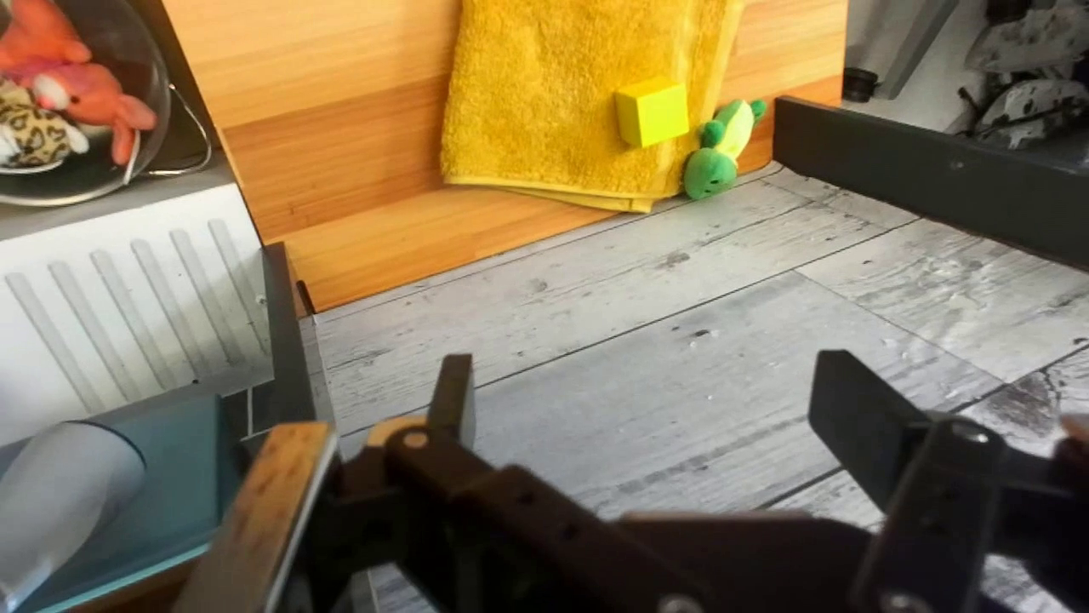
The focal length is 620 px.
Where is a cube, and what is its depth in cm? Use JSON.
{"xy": [652, 112], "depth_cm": 34.9}
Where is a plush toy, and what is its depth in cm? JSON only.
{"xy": [715, 157], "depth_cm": 38.6}
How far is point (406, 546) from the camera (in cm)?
10.9
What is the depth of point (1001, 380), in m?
0.236
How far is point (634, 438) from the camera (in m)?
0.235
